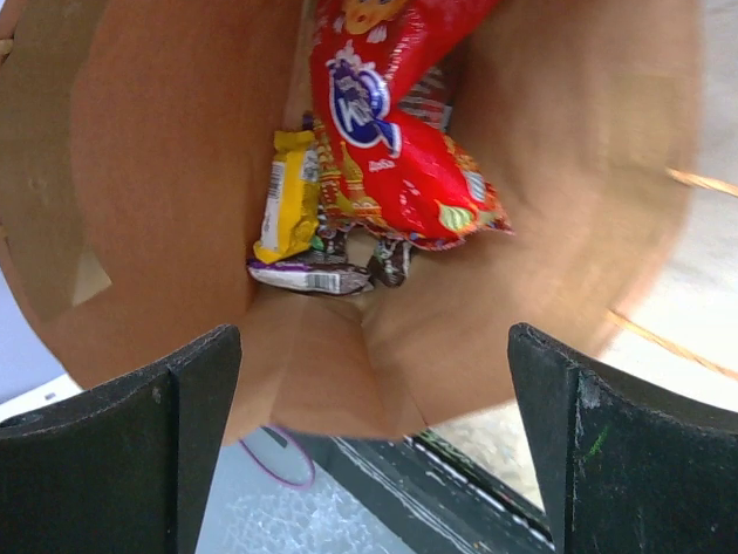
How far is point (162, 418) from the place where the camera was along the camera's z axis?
0.095m

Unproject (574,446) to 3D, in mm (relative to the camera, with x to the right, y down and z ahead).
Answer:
(45, 37, 98)

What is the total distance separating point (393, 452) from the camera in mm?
470

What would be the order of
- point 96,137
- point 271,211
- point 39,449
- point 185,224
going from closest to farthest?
point 39,449
point 96,137
point 185,224
point 271,211

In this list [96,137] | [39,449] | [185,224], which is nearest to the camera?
[39,449]

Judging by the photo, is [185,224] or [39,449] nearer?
[39,449]

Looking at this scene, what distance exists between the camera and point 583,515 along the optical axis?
0.309 feet

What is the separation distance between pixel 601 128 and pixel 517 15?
0.101m

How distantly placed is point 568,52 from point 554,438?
8.93 inches

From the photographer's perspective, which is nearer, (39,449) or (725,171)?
(39,449)

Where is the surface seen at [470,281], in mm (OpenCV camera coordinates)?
(74, 4, 337)

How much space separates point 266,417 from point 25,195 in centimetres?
16.1

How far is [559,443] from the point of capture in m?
0.107

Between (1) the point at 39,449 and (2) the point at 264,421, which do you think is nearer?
(1) the point at 39,449

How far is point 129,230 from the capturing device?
0.896 feet

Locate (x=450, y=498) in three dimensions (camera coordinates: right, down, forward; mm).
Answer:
(79, 214, 438)

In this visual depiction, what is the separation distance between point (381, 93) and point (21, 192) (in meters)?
0.181

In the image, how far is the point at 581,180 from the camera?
0.259m

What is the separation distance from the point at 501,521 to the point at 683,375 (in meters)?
0.207

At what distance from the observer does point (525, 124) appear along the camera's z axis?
0.959 feet

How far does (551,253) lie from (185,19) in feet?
0.822

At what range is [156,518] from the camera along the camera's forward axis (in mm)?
92

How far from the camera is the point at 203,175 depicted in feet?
1.089
